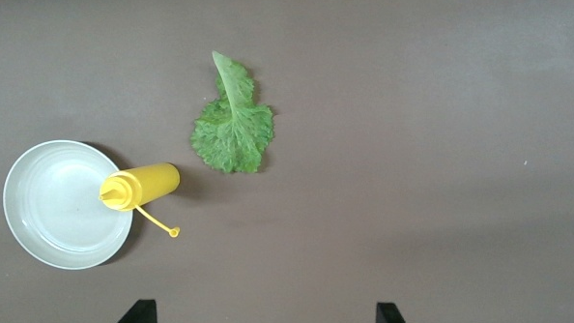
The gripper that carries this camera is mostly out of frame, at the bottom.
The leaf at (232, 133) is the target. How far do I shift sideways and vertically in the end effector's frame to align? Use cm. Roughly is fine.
The gripper should go 7 centimetres to the left and 7 centimetres up.
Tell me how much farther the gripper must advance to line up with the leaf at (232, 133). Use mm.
The leaf at (232, 133) is 389 millimetres ahead.
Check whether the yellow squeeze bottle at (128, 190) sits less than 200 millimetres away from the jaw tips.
No.
